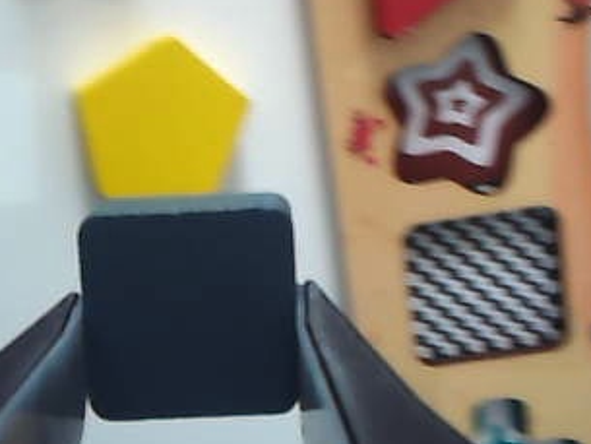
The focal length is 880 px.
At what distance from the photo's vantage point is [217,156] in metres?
0.191

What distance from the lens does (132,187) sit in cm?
18.6

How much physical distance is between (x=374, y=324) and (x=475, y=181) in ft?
0.136

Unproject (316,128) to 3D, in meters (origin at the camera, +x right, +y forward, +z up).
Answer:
(0.005, 0.205, 0.022)

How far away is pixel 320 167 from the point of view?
20.8 centimetres

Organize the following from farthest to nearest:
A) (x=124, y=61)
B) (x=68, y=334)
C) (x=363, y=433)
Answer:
1. (x=124, y=61)
2. (x=68, y=334)
3. (x=363, y=433)

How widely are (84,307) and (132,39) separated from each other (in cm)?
9.2

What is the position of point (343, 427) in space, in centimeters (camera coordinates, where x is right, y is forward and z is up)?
(0.4, 8.1, -1.8)

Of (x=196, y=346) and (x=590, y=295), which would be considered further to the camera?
(x=590, y=295)

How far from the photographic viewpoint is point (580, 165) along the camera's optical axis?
20.6 centimetres

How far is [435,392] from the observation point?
0.719 ft

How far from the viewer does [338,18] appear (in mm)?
196

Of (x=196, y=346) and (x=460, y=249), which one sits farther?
(x=460, y=249)

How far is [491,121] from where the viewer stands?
206 millimetres

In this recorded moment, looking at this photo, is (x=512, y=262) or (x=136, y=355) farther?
(x=512, y=262)

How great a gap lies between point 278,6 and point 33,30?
0.055 metres

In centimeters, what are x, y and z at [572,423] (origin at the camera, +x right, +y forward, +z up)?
(6.7, 22.4, -4.9)

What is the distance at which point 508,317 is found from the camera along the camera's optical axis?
8.46 inches

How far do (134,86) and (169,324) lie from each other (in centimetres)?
7.9

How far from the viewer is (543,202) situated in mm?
208

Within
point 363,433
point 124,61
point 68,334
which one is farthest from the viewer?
point 124,61

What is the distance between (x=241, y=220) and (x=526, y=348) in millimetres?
122

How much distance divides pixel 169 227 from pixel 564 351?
0.437ft
